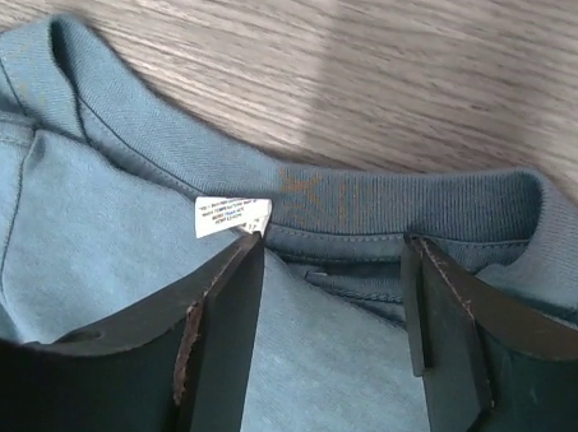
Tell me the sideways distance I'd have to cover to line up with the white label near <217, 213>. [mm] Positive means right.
-38
